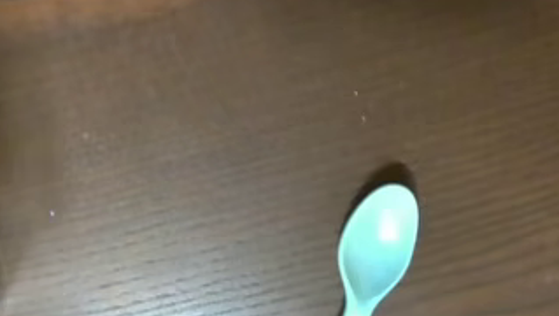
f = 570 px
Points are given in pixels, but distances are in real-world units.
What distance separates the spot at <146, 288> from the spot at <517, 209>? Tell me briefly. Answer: roughly 0.173 m
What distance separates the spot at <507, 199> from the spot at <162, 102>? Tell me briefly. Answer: roughly 0.160 m
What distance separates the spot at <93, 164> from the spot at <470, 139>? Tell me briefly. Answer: roughly 0.166 m
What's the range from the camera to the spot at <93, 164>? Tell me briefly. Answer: It's about 0.249 m away.
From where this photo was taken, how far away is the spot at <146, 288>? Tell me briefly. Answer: Its depth is about 0.254 m.
